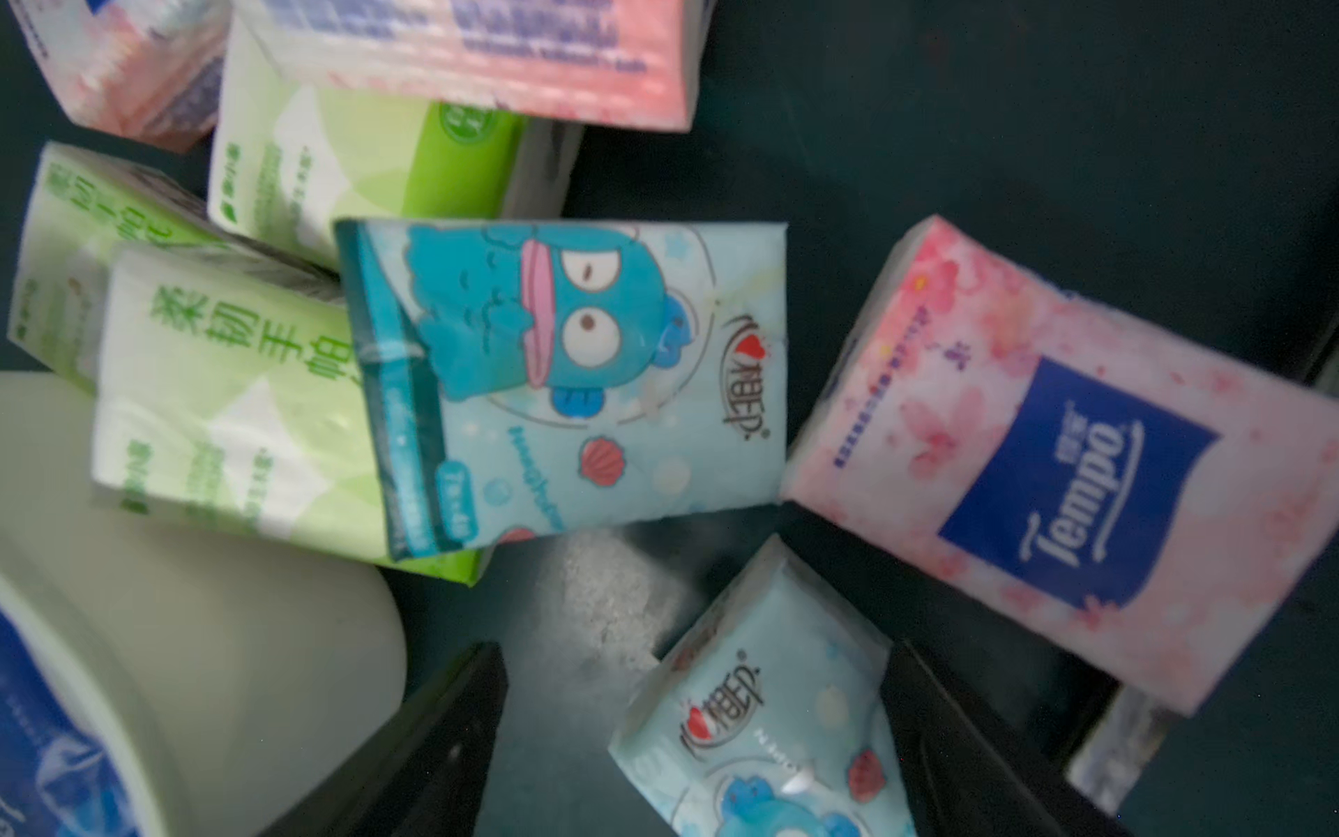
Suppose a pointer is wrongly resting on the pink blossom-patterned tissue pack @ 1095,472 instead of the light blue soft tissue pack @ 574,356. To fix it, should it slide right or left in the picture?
Left
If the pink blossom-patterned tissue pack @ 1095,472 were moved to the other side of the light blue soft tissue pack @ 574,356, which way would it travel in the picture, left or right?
Left
